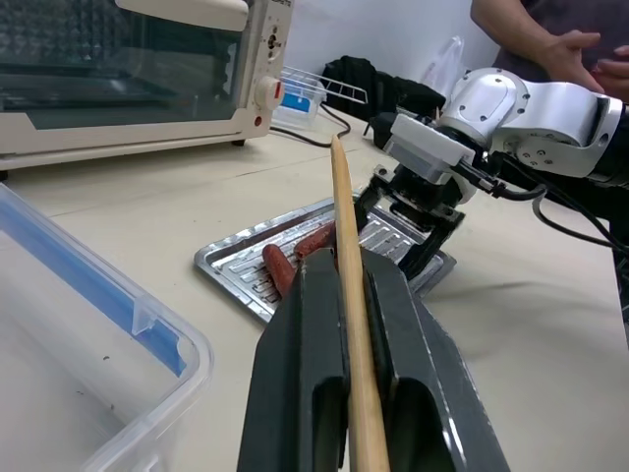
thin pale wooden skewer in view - YES
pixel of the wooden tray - Not visible
